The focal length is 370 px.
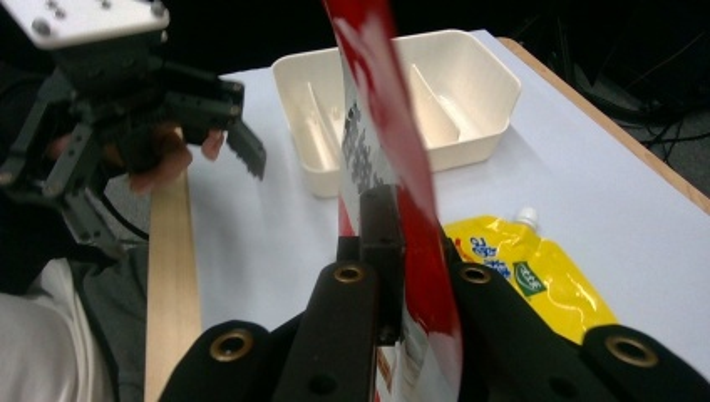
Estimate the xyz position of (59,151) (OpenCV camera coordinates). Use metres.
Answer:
(-0.170, -0.028, 0.209)

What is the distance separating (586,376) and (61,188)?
23.2cm

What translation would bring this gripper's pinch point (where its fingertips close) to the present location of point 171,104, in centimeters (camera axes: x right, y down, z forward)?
(-12.7, -6.8, 12.2)

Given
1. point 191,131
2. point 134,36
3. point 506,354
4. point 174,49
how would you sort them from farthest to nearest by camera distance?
point 174,49, point 191,131, point 134,36, point 506,354

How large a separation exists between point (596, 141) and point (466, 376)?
47.5 cm

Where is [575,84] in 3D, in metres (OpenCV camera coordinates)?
(0.848, -0.445, 1.387)

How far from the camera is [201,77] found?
24.7 cm

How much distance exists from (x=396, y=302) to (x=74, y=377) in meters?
0.343

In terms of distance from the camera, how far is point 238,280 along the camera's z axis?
327 mm

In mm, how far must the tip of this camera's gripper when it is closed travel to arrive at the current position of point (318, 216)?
263

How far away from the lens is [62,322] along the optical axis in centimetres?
33.3

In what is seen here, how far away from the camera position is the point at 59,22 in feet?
0.587

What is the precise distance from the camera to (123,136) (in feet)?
0.734

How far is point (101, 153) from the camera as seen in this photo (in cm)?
21.4

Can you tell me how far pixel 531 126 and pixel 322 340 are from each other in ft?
1.561

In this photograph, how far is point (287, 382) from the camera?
0.158 feet

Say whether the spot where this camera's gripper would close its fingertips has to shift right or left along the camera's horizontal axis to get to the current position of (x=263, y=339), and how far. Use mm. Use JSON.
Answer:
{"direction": "left", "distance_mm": 23}

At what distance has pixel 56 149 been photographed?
8.19 inches

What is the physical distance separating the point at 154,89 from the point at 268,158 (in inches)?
7.84

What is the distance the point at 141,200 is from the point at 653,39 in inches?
69.24

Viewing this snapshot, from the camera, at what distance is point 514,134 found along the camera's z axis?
0.447m

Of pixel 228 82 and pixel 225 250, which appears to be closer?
pixel 228 82

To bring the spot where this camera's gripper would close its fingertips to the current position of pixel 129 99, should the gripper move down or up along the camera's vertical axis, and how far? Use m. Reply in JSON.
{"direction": "up", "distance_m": 0.068}

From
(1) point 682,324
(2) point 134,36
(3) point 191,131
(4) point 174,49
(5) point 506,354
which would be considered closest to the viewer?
(5) point 506,354

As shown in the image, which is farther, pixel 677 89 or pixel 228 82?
pixel 677 89

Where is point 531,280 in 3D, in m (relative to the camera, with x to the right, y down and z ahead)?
(0.151, 0.068, 0.309)

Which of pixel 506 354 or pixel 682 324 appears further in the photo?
pixel 682 324
